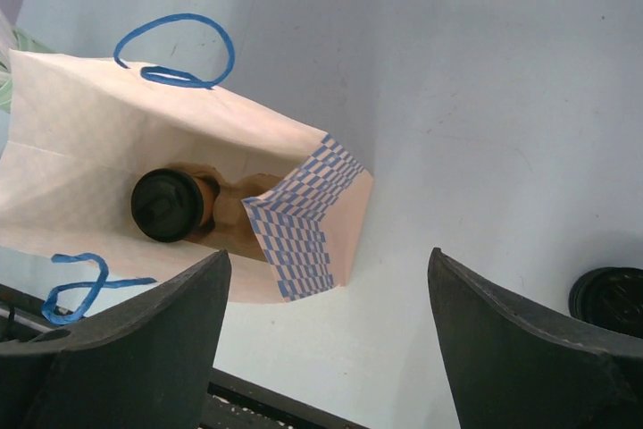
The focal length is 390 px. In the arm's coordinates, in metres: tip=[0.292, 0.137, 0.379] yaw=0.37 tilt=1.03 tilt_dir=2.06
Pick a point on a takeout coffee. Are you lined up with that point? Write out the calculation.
Takeout coffee: pixel (169, 206)
Where the gripper would land, going straight down: (382, 262)
Error right in the picture ≈ -0.238 m
Error up in the picture ≈ 0.063 m
Picture right, in the arm's axes = (cos(yaw), sin(yaw)) = (cos(0.37), sin(0.37)) = (0.932, 0.362)
Picture up, in the arm's axes = (-sin(yaw), cos(yaw)) = (-0.362, 0.932)
Move = error right * picture right + error up * picture up = -0.238 * (0.932, 0.362) + 0.063 * (-0.362, 0.932) = (-0.245, -0.027) m
New position = tip + move = (0.292, 0.137) + (-0.245, -0.027) = (0.047, 0.110) m
Distance to move = sqrt((-0.245)^2 + (-0.027)^2) = 0.246 m
Lined up (within 0.02 m)? 0.246 >= 0.02, so no
